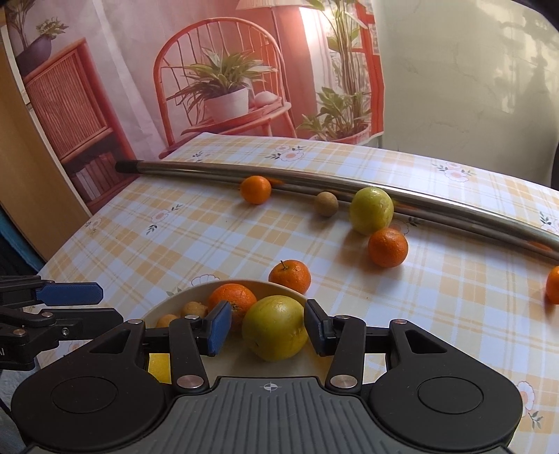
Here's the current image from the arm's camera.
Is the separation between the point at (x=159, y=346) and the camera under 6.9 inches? Yes
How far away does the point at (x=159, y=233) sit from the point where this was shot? 13.4 inches
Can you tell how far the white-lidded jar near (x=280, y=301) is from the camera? I don't see the white-lidded jar anywhere in the frame.
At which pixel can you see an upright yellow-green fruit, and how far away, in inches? (x=275, y=328), 6.1 inches
